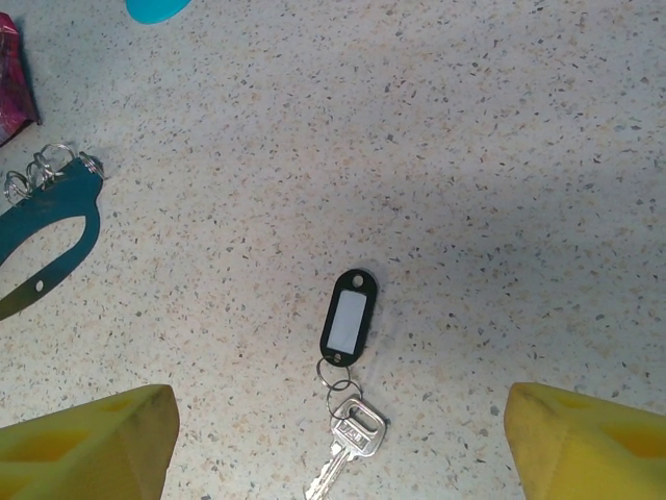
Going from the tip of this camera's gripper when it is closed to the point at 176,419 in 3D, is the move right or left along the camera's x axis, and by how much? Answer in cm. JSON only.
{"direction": "left", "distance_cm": 3.9}

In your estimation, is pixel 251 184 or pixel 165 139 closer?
pixel 251 184

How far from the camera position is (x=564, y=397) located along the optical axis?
0.081 meters

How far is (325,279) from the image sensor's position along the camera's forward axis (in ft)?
0.699

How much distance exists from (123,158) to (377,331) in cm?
21.7

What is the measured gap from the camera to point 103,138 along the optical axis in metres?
0.297

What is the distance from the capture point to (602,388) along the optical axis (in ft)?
0.535

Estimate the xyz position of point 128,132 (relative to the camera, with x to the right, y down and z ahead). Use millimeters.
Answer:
(-148, -87, 290)

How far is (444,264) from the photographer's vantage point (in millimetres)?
195

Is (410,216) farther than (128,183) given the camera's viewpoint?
No

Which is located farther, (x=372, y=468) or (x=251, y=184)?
(x=251, y=184)

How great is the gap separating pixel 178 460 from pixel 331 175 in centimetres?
17.4

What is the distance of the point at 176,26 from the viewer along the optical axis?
0.302 m

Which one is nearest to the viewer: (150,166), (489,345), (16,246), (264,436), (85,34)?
(489,345)

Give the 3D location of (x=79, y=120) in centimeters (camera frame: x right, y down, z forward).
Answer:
(-19.7, -10.3, 31.1)

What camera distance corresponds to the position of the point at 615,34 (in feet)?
0.644

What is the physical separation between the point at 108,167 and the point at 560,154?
11.19 inches

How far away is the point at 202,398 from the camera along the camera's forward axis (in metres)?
0.219

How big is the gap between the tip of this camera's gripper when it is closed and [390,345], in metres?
0.105

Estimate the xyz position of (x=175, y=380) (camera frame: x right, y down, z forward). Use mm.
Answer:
(-89, 71, 227)

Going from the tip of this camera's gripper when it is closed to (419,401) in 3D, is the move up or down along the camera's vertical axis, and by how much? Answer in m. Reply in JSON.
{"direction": "down", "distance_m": 0.032}

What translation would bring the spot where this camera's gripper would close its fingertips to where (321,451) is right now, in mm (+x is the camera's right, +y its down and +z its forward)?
(-8, 59, 99)

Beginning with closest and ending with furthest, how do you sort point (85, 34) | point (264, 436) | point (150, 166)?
1. point (264, 436)
2. point (150, 166)
3. point (85, 34)

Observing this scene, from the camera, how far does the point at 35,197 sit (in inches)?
11.96

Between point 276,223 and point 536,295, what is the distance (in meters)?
0.138

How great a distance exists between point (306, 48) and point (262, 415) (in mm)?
218

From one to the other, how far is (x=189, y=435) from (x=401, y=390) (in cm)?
11.6
